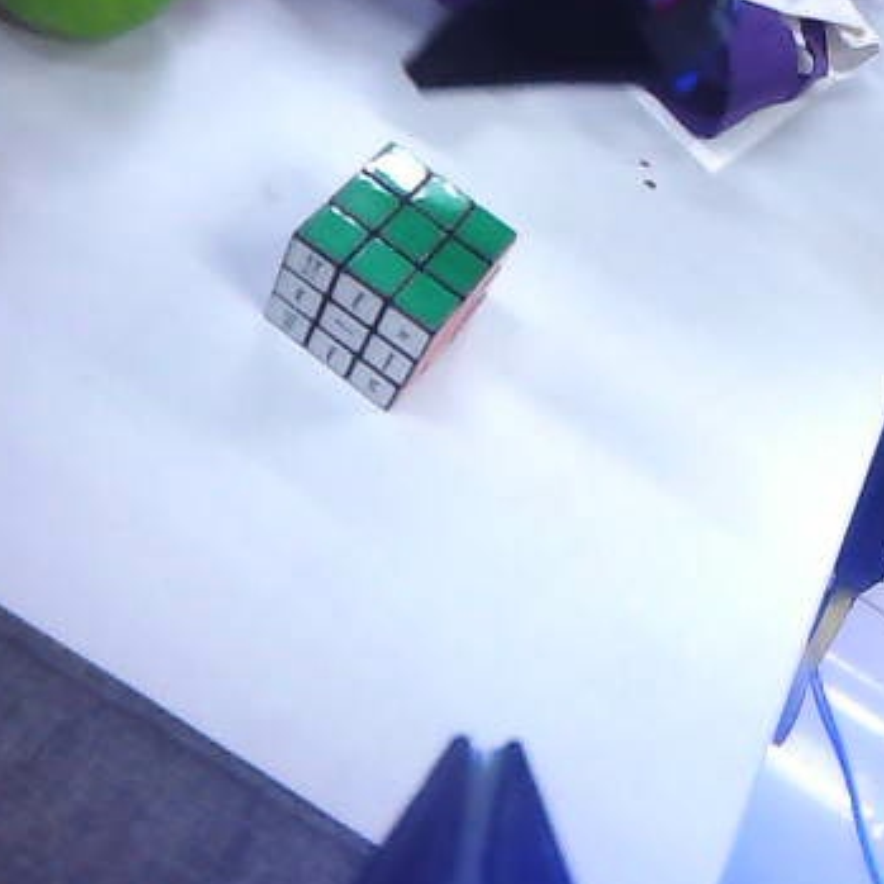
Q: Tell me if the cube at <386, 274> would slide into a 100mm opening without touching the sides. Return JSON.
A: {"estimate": true}
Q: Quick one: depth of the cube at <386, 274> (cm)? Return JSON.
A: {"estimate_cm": 37.8}
